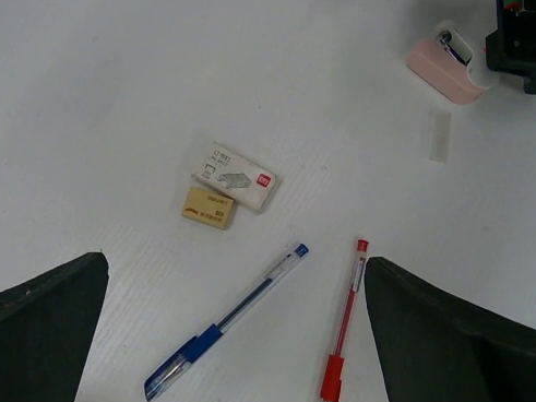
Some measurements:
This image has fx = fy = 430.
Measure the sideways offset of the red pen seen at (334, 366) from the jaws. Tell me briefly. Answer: Looks like 64 mm to the right.
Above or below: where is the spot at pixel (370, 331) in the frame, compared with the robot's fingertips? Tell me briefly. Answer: The spot at pixel (370, 331) appears below the robot's fingertips in the frame.
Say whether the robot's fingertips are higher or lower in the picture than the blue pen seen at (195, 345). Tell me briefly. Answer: In the picture, the robot's fingertips appear higher than the blue pen seen at (195, 345).
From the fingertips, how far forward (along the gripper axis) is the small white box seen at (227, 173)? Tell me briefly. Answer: Around 133 mm forward.
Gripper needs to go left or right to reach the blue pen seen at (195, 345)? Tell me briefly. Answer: Left, judging by the image.
